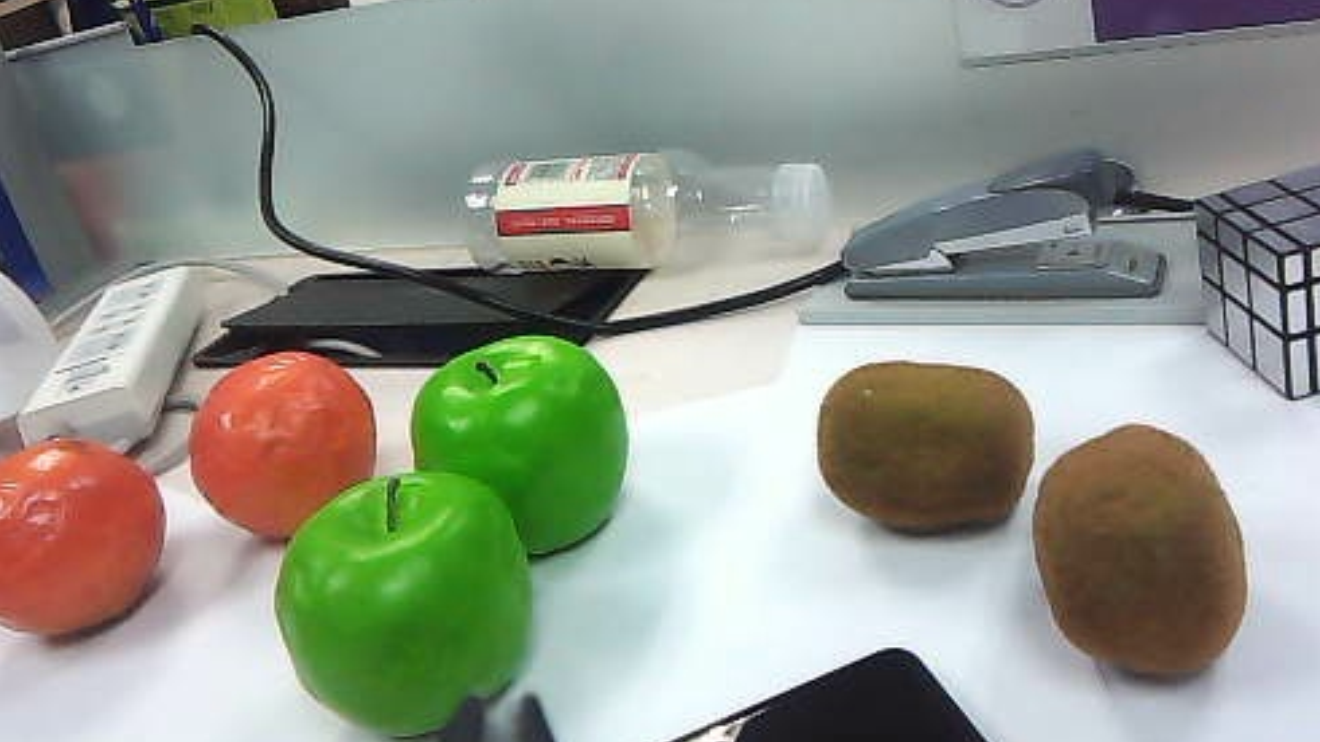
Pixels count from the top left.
the kiwi near x=923, y=442 breadth (cm)	6.7
